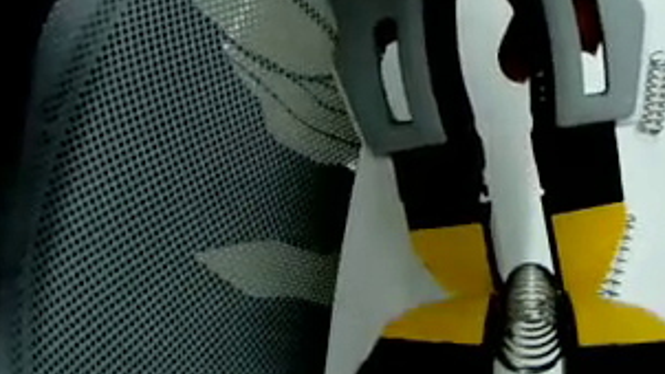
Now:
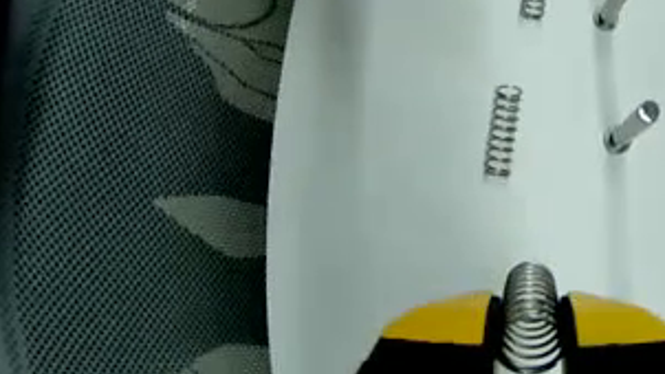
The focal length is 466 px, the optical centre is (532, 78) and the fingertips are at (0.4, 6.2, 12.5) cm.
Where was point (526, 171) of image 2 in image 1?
[631, 299]
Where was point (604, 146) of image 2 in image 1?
out of view
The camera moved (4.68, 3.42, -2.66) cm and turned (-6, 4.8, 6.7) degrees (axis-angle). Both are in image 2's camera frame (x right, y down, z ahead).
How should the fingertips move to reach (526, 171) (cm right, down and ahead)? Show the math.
Same point in image 1: (631, 299)
Lens distortion: too large to triangulate
Depth ≈ 26.2 cm
Right of the camera = (x - centre x) × depth / focal length = (526 - 532) × 26.2 / 466 = -0.3 cm
Down from the camera = (y - centre y) × depth / focal length = (171 - 78) × 26.2 / 466 = 5.2 cm
Offset = (right, down, depth) - fingertips = (-0.3, 5.2, 26.2) - (0.4, 6.2, 12.5) = (-0.7, -1.0, 13.7) cm
Between the fingers? no
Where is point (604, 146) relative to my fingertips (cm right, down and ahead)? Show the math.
Same point in image 1: out of view, so can't triangulate
Depth ≈ 27.2 cm
Right of the camera = (x - centre x) × depth / focal length = (604 - 532) × 27.2 / 466 = 4.2 cm
Down from the camera = (y - centre y) × depth / focal length = (146 - 78) × 27.2 / 466 = 4.0 cm
Offset = (right, down, depth) - fingertips = (4.2, 4.0, 27.2) - (0.4, 6.2, 12.5) = (3.8, -2.2, 14.7) cm
Between the fingers? no
